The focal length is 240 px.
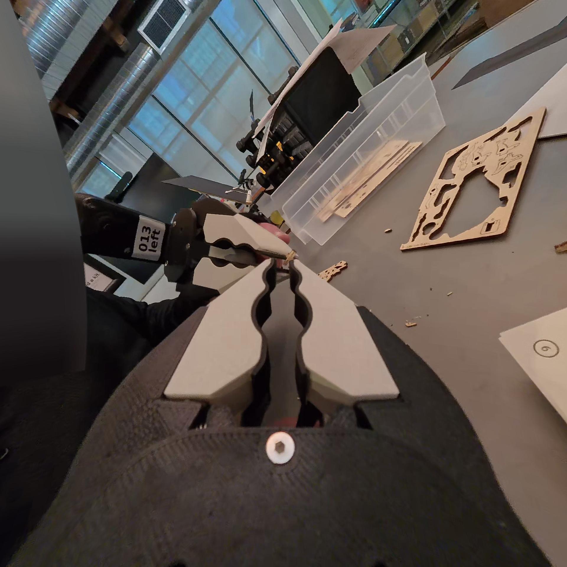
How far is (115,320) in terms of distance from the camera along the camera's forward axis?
0.308 meters

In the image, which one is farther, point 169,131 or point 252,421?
point 169,131

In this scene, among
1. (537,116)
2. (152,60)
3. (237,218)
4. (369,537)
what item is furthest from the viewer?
(152,60)

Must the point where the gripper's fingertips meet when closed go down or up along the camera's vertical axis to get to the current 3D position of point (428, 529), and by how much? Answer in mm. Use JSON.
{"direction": "down", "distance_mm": 56}

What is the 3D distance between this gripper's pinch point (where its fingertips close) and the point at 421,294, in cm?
13.7

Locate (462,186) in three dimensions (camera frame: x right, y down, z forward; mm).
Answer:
(195, -105, 259)

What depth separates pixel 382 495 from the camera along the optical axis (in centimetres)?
4.3

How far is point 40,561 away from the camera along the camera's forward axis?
39 mm

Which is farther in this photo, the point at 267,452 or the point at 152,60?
the point at 152,60

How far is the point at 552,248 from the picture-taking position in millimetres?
159

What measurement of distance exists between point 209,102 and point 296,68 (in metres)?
4.358

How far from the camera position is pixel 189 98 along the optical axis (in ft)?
13.702

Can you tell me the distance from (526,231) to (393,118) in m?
0.268

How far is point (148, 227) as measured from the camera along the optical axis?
224mm

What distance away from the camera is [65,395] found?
20.3cm

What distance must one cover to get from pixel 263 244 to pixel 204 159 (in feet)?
17.068

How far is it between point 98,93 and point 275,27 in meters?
3.028

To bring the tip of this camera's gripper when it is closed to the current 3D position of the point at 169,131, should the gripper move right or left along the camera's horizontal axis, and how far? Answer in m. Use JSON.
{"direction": "left", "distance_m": 2.057}

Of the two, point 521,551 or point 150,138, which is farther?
point 150,138

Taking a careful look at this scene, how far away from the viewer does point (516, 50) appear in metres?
0.358

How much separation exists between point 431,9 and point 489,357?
237.95 inches

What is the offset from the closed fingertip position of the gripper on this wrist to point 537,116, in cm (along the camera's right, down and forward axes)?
(24.6, -14.7, 7.9)

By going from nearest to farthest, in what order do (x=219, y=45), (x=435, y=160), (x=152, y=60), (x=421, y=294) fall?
(x=421, y=294) → (x=435, y=160) → (x=152, y=60) → (x=219, y=45)

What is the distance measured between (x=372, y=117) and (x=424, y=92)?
0.085 meters

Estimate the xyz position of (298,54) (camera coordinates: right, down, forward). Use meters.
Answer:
(0.260, -3.996, 4.146)

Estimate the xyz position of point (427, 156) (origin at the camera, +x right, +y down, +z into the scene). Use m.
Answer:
(0.215, -0.190, 0.354)

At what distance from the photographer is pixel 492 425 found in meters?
0.127
